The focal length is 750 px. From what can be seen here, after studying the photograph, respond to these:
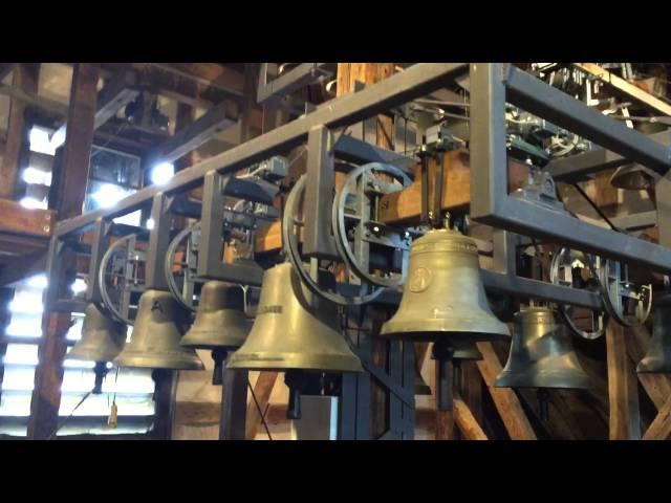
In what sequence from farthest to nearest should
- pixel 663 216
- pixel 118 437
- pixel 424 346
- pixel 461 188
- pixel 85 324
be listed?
pixel 118 437
pixel 424 346
pixel 85 324
pixel 663 216
pixel 461 188

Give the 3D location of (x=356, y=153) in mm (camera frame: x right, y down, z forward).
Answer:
(57, -258, 1962)

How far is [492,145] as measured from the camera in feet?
4.40

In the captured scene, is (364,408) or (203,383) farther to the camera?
(203,383)

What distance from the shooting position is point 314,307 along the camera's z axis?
196 centimetres

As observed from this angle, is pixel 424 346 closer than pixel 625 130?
No

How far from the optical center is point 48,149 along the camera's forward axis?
5.95 m

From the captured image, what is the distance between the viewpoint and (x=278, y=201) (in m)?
5.91

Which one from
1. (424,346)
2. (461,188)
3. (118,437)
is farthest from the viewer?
(118,437)

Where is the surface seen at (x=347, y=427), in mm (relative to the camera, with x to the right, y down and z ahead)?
(41, 594, 2521)

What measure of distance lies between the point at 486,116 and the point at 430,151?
0.37 m

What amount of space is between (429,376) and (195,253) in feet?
11.8

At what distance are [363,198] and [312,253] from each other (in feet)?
0.69

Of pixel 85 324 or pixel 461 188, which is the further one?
pixel 85 324

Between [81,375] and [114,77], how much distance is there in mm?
2219

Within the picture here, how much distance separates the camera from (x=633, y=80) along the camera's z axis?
3115 millimetres

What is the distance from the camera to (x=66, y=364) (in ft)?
18.0

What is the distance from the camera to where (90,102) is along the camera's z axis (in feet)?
12.3

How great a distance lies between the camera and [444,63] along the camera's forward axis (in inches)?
57.2

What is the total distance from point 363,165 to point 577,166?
0.66 meters

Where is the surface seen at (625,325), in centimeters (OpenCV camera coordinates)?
(98, 25, 252)

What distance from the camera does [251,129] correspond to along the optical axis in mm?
4727

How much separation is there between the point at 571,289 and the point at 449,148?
1107 millimetres
